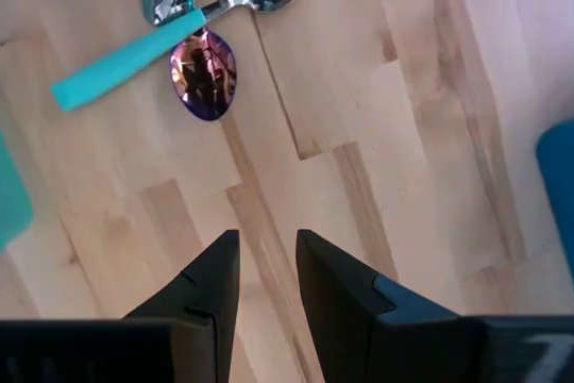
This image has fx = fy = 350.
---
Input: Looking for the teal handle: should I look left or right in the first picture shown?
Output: Left
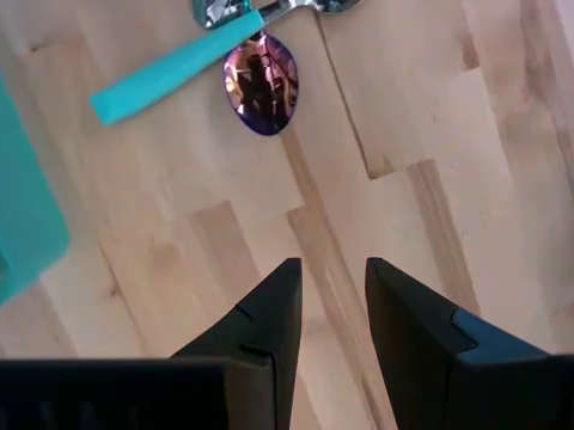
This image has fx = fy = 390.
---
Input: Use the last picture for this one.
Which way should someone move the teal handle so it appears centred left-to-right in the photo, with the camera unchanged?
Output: Right
